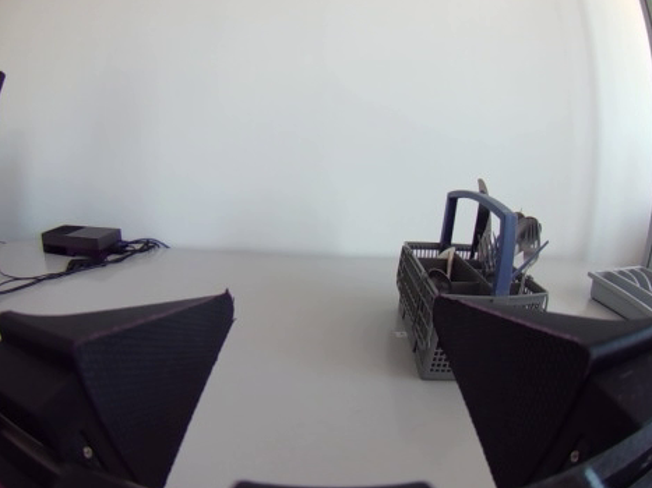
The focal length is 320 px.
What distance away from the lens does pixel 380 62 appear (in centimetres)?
69.8

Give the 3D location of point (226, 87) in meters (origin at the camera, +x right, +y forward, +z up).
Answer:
(-0.254, 0.702, 0.392)

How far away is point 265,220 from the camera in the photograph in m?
0.795

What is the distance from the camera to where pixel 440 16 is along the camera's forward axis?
660mm

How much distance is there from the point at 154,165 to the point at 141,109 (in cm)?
16.5

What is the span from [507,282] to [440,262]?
18.5 cm

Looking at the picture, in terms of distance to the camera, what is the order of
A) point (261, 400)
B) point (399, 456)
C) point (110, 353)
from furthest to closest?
point (261, 400)
point (399, 456)
point (110, 353)

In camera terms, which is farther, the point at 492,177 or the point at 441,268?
the point at 492,177

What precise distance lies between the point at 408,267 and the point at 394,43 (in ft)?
1.957

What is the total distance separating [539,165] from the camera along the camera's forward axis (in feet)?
2.557

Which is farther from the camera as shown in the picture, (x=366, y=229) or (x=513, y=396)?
(x=366, y=229)

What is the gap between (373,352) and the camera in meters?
0.410

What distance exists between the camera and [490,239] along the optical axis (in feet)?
1.386

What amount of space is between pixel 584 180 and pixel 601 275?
45.7 centimetres

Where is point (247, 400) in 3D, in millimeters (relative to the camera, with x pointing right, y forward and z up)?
(-84, 305, -170)

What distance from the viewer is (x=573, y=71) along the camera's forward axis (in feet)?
2.277

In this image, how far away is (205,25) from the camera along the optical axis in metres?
0.651
